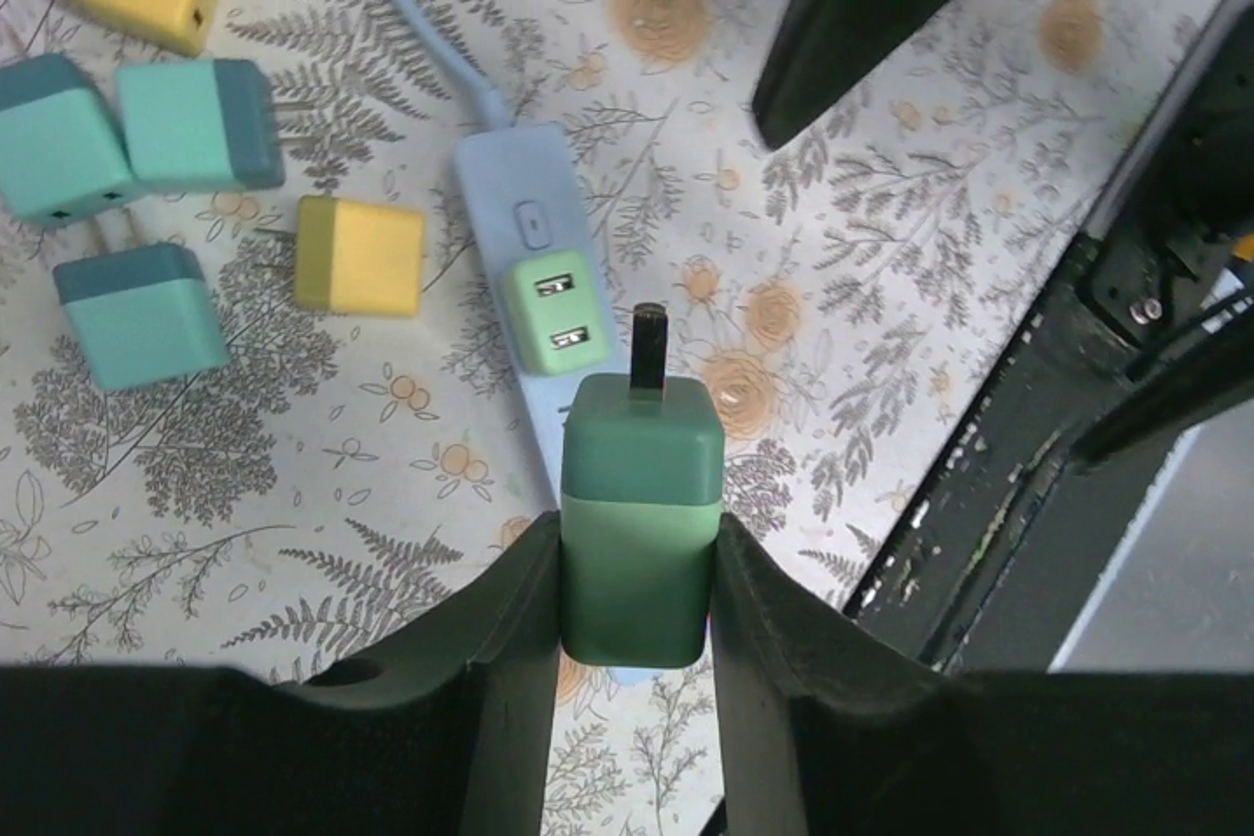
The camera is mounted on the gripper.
- Is the sign of range_to(the green plug) minus range_to(the light blue power strip) negative or positive?
Options: positive | negative
- negative
- Taking the top-left corner as the origin, which would have the maximum y pixel coordinate, the light blue power strip or the green plug?
Options: the light blue power strip | the green plug
- the green plug
